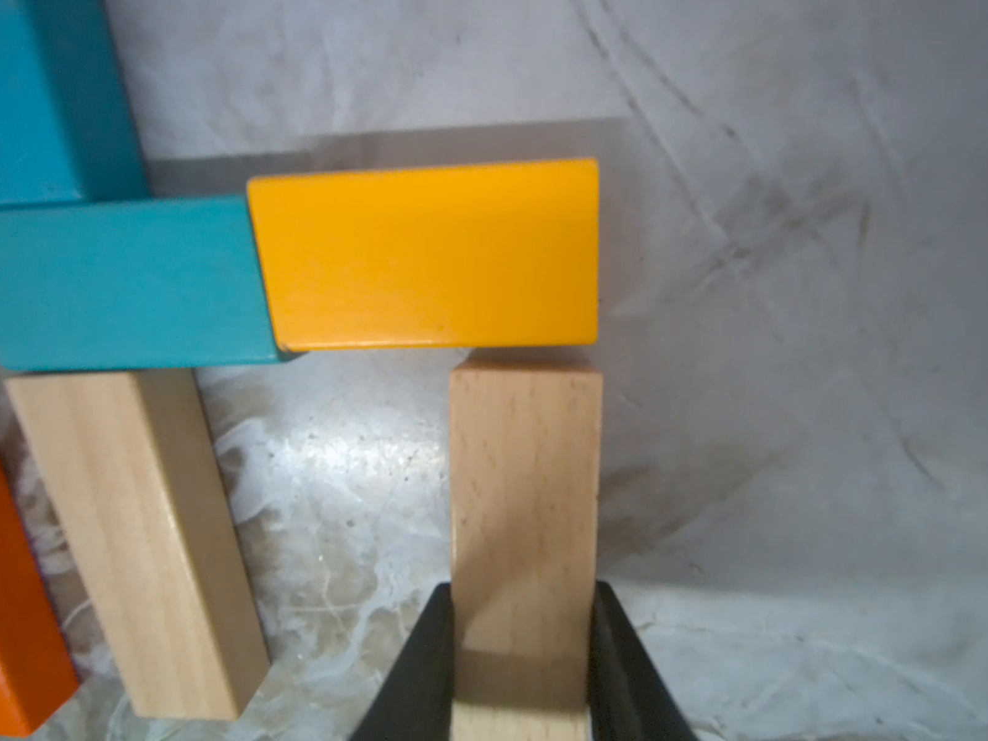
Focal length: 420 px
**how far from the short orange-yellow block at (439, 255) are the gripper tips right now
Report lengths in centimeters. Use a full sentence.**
The gap between the jaw tips and the short orange-yellow block at (439, 255) is about 7.4 cm.

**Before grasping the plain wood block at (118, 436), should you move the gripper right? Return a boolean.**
false

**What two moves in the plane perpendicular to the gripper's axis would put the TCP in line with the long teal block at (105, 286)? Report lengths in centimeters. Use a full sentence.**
In the end effector's frame, pointing the fingers straight at the long teal block at (105, 286) calls for a shift of 8.0 cm left and 6.6 cm up.

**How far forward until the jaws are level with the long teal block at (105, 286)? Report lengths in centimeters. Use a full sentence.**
Measured along the approach axis, the fingertips are short of the long teal block at (105, 286) by 1.3 cm.

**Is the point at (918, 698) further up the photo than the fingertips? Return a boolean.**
False.

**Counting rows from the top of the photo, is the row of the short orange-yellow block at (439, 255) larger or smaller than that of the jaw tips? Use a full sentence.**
The row number is smaller for the short orange-yellow block at (439, 255).

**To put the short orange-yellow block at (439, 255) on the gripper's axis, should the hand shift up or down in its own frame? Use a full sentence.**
In the gripper's own frame, the vertical direction toward the short orange-yellow block at (439, 255) is up.

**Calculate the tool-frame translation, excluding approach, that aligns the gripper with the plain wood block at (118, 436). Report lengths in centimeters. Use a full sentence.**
To line the gripper up with the plain wood block at (118, 436) in its own frame, it should move 8.7 cm left and 3.6 cm up.

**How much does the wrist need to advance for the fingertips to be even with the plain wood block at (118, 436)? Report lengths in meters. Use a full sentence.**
In the gripper's forward direction, the gap from the tips to the plain wood block at (118, 436) measures 0.010 m.

